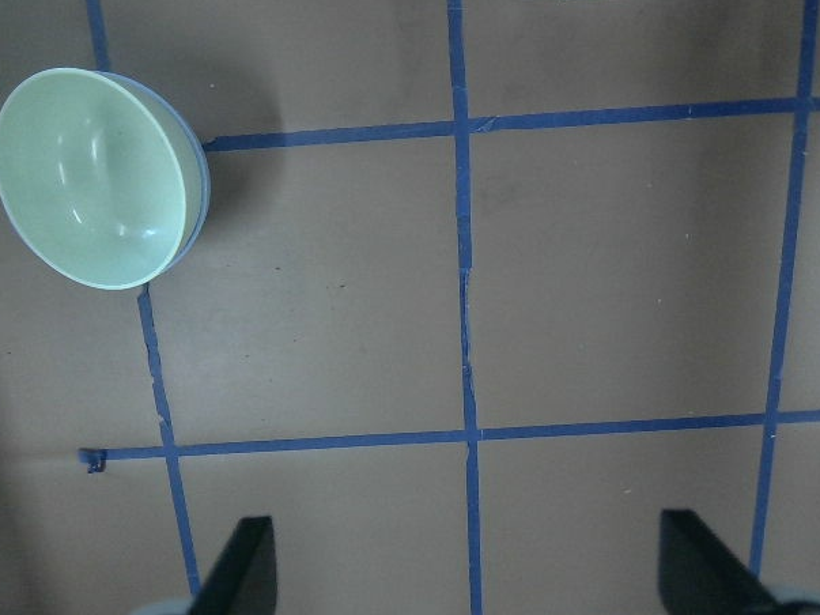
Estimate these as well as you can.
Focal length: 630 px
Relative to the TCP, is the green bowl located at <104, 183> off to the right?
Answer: no
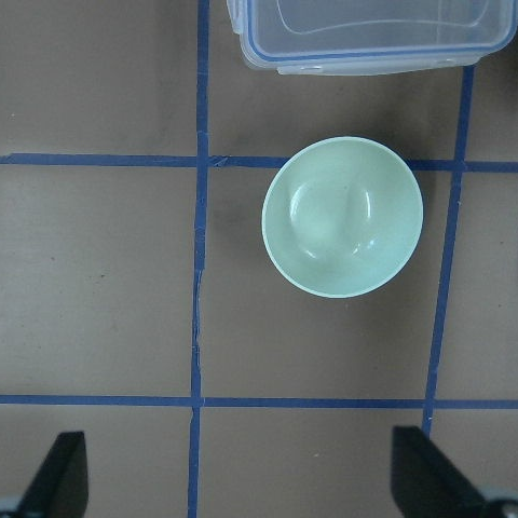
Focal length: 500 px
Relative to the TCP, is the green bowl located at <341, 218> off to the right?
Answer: yes
